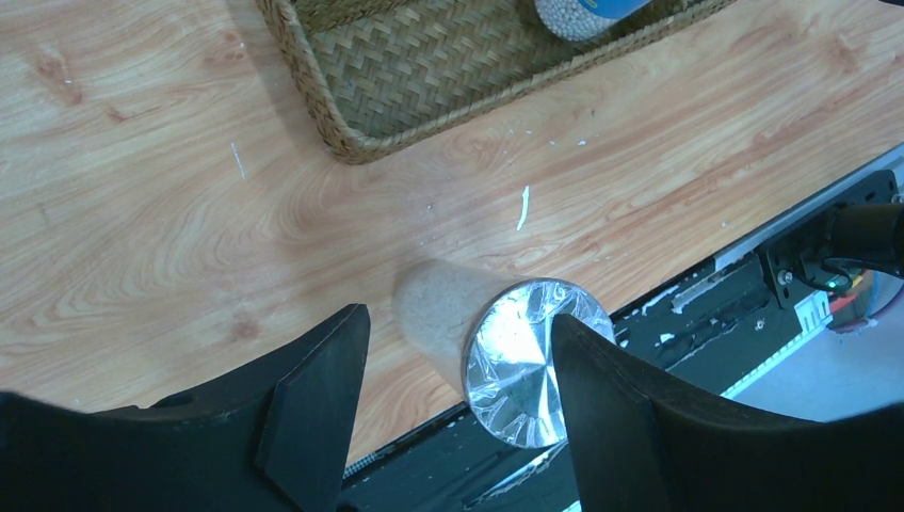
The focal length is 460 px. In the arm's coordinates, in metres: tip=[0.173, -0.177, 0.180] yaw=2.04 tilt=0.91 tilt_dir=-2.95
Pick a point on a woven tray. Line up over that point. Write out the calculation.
Woven tray: at (406, 66)
Going straight down, the gripper lands at: (375, 282)
Offset right in the image ~ 0.016 m
Offset up in the image ~ 0.145 m
Image right, in the arm's axes = (cos(yaw), sin(yaw)) = (cos(2.04), sin(2.04)) = (-0.452, 0.892)
Image up, in the arm's axes = (-sin(yaw), cos(yaw)) = (-0.892, -0.452)
Move = offset right * image right + offset up * image up = 0.016 * (-0.452, 0.892) + 0.145 * (-0.892, -0.452) = (-0.137, -0.051) m
Goal = tip + move = (0.173, -0.177) + (-0.137, -0.051) = (0.036, -0.228) m
Distance to move = sqrt((-0.137)**2 + (-0.051)**2) = 0.146 m
Lined up already (within 0.02 m)? 0.146 >= 0.02, so no
